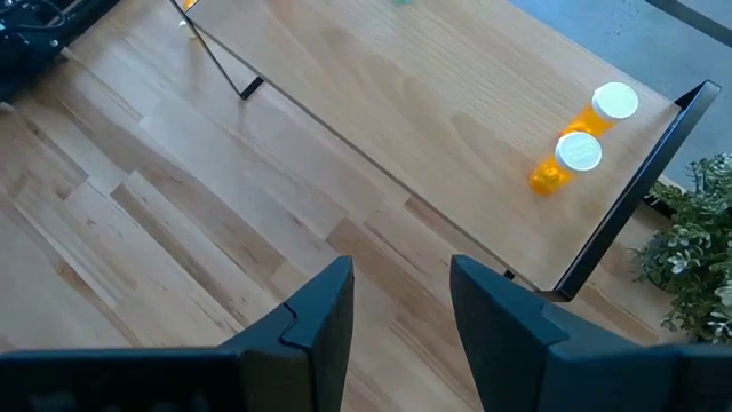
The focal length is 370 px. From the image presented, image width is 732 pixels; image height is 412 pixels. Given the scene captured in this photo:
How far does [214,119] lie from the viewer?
48.4 centimetres

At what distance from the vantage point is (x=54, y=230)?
0.452 meters

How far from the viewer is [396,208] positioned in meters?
0.446

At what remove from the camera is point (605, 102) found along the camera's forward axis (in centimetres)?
24.4

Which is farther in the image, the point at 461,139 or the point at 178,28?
the point at 178,28

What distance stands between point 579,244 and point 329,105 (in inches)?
8.94

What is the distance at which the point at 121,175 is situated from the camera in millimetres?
468

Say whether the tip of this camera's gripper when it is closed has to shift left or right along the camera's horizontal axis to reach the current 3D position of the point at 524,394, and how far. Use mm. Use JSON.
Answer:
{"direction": "right", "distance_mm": 17}

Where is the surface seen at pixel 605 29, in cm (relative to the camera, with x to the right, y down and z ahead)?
(93.5, -71.3, 147.8)

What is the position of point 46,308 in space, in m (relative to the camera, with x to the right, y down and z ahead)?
(-0.382, 0.119, 0.428)

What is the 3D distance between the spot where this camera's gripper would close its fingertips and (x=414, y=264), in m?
0.325

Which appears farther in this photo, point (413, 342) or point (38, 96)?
point (38, 96)

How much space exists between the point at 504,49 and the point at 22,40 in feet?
1.975

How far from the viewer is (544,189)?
0.284 m

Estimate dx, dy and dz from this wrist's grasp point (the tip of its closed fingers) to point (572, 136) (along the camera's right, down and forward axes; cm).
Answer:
(11.6, -6.3, 12.6)

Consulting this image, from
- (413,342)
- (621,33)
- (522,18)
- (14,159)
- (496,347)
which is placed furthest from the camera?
(621,33)

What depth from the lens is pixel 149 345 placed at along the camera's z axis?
41.4 cm

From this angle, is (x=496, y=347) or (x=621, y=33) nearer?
(x=496, y=347)

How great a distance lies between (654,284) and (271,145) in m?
0.479

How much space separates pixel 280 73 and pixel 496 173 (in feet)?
0.670

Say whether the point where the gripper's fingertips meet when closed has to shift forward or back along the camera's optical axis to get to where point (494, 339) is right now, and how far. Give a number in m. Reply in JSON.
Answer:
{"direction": "back", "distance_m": 0.032}

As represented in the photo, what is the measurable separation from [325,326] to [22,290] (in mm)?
554

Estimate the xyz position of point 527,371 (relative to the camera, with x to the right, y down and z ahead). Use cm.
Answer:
(2.7, 2.9, 6.5)

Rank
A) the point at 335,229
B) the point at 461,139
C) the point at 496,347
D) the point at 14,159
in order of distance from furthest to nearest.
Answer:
the point at 14,159, the point at 335,229, the point at 461,139, the point at 496,347

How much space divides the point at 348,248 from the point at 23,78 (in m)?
0.505

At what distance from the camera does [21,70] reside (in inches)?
19.55

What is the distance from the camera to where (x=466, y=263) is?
0.099 m
